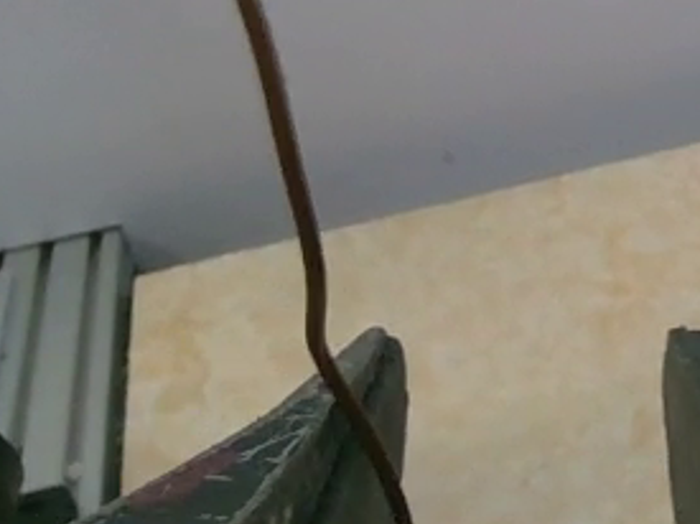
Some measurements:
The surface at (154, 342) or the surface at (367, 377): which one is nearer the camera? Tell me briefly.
Should be the surface at (367, 377).

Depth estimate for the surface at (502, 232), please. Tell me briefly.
I'd estimate 65.2 centimeters.

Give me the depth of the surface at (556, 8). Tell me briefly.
I'd estimate 66.5 centimeters.

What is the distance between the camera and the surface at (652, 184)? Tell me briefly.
Maybe 65.5 centimeters.

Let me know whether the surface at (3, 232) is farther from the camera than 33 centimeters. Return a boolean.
True

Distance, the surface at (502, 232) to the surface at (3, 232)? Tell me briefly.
30.9 centimeters or so.

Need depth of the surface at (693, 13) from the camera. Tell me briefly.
Roughly 67.5 centimeters from the viewpoint.

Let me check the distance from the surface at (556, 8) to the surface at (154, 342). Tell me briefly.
Approximately 30.7 centimeters.

